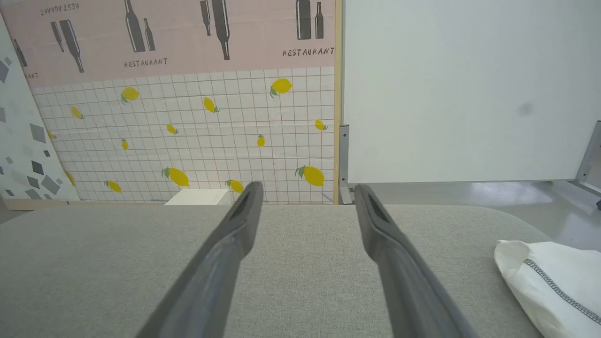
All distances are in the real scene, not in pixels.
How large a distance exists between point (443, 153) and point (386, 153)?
0.244m

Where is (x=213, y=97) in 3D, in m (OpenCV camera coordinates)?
(-0.322, -0.262, 0.858)

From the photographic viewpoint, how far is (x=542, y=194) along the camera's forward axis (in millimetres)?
1065

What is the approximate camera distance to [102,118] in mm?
927

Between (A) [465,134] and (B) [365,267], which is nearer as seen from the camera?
(B) [365,267]

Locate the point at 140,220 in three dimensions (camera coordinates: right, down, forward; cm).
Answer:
(-29.2, 9.6, 41.9)

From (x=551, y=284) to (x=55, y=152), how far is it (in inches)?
62.96

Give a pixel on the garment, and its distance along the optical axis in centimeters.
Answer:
(550, 280), 21.7 centimeters

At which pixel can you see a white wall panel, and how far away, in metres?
[460, 89], 0.897 metres

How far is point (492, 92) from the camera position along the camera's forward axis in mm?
890

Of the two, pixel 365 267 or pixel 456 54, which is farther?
pixel 456 54

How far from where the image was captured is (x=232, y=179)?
3.227 ft

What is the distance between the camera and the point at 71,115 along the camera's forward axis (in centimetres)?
93.4

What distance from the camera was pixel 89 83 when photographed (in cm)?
87.4

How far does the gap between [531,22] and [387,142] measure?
0.654 meters

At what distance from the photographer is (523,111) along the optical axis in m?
0.906

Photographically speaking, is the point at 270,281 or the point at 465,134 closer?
the point at 270,281

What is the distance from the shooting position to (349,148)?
3.412 feet

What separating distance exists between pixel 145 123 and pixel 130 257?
0.775m
